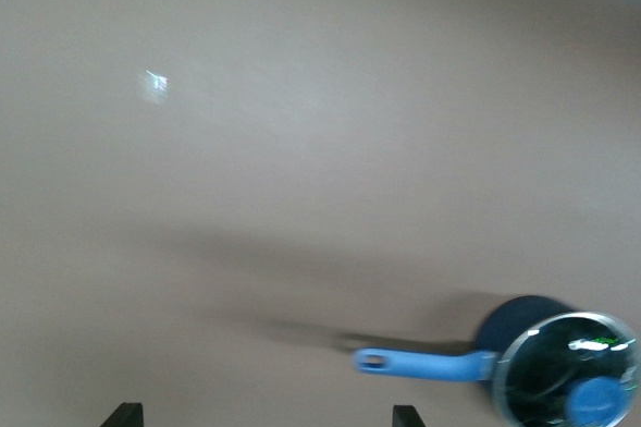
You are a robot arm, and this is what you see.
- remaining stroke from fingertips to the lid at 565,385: 29.1 centimeters
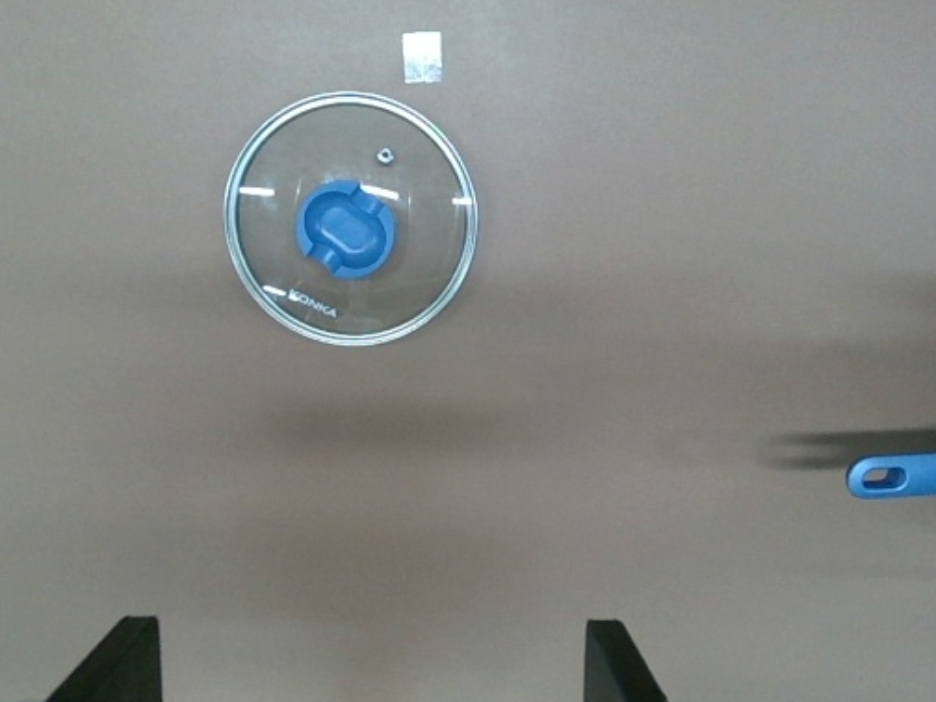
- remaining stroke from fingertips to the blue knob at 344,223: 29.8 centimeters
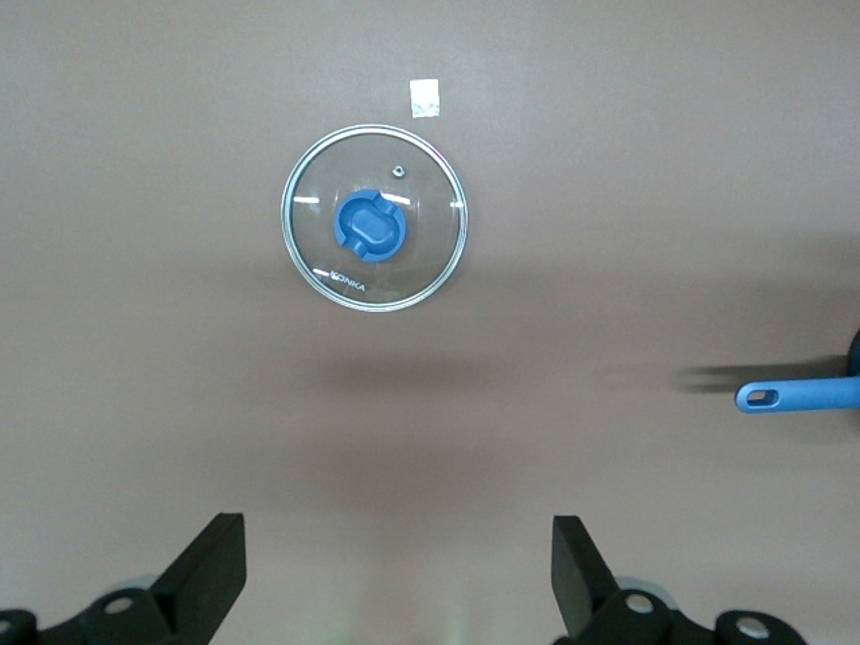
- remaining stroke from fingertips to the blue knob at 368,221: 29.3 centimeters
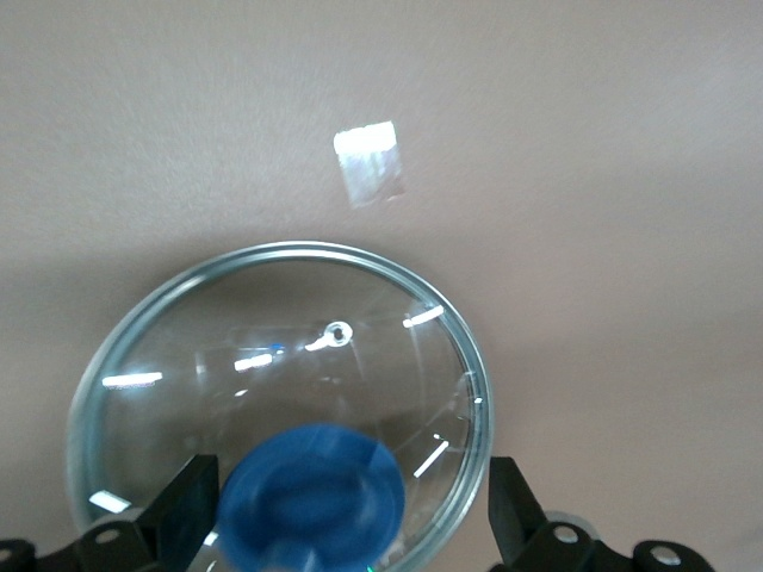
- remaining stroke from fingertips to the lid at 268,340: 2.6 centimeters
